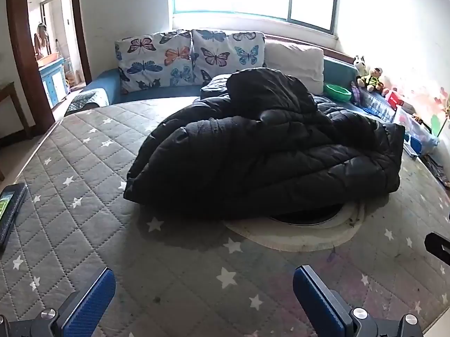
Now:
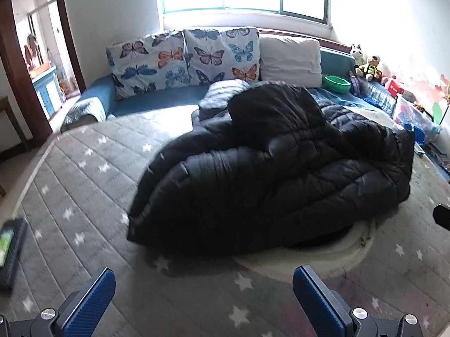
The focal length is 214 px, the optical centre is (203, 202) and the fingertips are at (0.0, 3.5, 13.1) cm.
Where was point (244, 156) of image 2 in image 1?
[238, 121]
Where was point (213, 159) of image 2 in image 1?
[210, 123]
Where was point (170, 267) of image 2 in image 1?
[162, 228]
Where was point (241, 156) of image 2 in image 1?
[236, 122]
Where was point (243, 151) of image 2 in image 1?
[238, 118]
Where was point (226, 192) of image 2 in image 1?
[220, 151]
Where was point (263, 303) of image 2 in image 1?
[252, 267]
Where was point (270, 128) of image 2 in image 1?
[263, 103]
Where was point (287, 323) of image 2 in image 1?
[276, 289]
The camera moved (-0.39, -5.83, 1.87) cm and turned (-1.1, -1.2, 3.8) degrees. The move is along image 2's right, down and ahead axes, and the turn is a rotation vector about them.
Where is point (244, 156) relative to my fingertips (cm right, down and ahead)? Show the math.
In image 1: (238, 121)
Lens distortion: too large to triangulate
Depth by eye ~ 24.2 cm
Right of the camera ~ 4.7 cm
Down from the camera ~ -5.4 cm
Offset = (right, down, depth) - fingertips = (4.7, -5.4, 24.2) - (0.0, 3.5, 13.1) = (4.7, -8.9, 11.1) cm
Between the fingers? no
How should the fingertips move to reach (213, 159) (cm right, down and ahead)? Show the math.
In image 1: (210, 123)
Lens distortion: too large to triangulate
Depth by eye ~ 25.0 cm
Right of the camera = (x - centre x) * depth / focal length = (213 - 203) * 25.0 / 214 = 1.2 cm
Down from the camera = (y - centre y) * depth / focal length = (159 - 202) * 25.0 / 214 = -5.0 cm
Offset = (right, down, depth) - fingertips = (1.2, -5.0, 25.0) - (0.0, 3.5, 13.1) = (1.2, -8.5, 11.9) cm
Between the fingers? no
